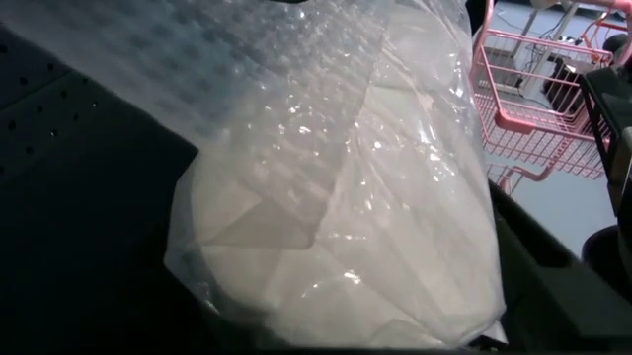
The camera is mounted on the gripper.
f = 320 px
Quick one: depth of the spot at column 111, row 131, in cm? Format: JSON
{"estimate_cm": 30.7}
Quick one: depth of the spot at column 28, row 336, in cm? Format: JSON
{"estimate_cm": 19.3}
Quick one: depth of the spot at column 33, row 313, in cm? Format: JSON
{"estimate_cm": 20.1}
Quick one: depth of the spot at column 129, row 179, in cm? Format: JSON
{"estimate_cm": 28.0}
